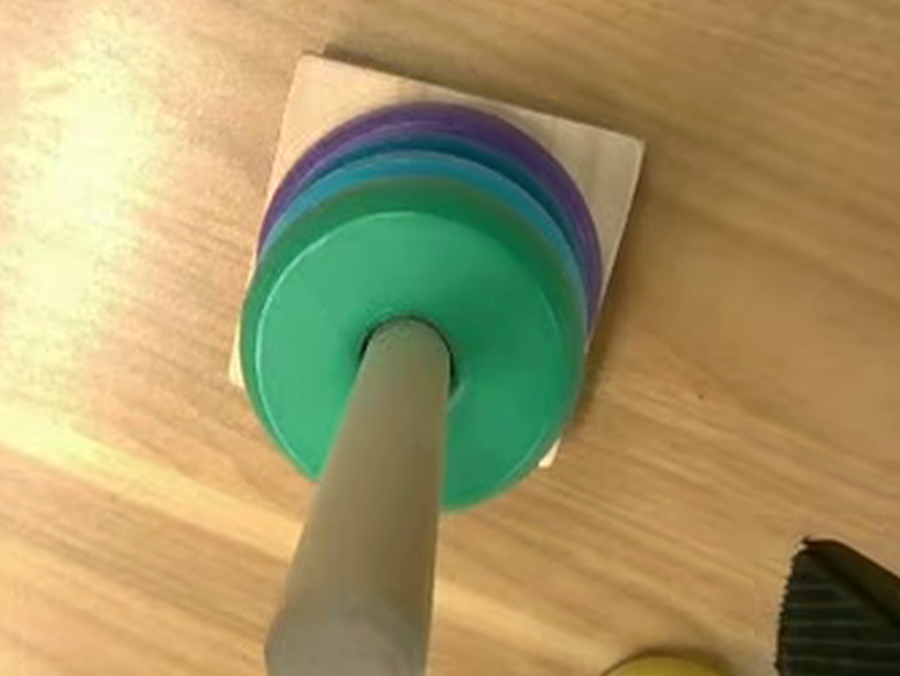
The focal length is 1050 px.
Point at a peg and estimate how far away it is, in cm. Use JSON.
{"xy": [373, 566], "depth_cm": 9.4}
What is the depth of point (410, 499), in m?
0.11
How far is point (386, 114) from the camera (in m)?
0.23
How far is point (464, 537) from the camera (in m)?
0.28
